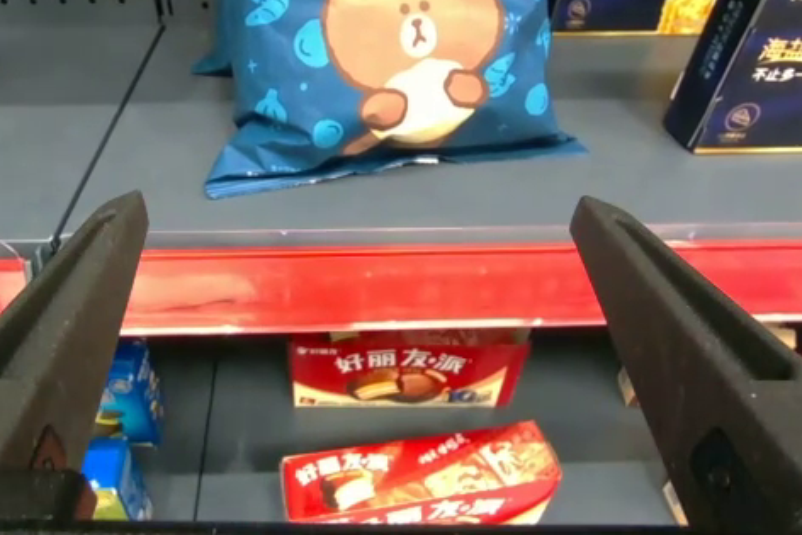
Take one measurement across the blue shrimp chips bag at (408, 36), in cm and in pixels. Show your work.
True span: about 15.5 cm
Edges: (232, 60), (547, 19)
Span in the image = sqrt((547 - 232)^2 + (60 - 19)^2) = 318 px
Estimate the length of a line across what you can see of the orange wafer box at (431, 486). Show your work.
True span: about 24.0 cm
Edges: (286, 508), (559, 468)
Span in the image = sqrt((559 - 286)^2 + (508 - 468)^2) = 276 px
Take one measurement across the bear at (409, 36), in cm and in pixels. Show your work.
True span: about 8.4 cm
Edges: (327, 44), (503, 29)
Span in the image = sqrt((503 - 327)^2 + (44 - 29)^2) = 177 px
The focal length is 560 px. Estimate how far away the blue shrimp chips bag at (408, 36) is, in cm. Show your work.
Depth = focal length * true span / span in the image = 560 * 15.5 / 318 = 27.3 cm
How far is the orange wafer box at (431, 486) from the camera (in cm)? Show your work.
Depth = focal length * true span / span in the image = 560 * 24.0 / 276 = 48.7 cm
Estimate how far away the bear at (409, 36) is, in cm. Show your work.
Depth = focal length * true span / span in the image = 560 * 8.4 / 177 = 26.6 cm
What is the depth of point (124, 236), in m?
0.111
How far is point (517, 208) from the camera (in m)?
0.268
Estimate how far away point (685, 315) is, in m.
0.089
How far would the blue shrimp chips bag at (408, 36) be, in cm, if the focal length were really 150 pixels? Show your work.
Depth = focal length * true span / span in the image = 150 * 15.5 / 318 = 7.3 cm
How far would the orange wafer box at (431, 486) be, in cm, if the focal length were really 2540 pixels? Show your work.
Depth = focal length * true span / span in the image = 2540 * 24.0 / 276 = 220.9 cm
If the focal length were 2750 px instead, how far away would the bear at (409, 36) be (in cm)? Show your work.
Depth = focal length * true span / span in the image = 2750 * 8.4 / 177 = 130.5 cm
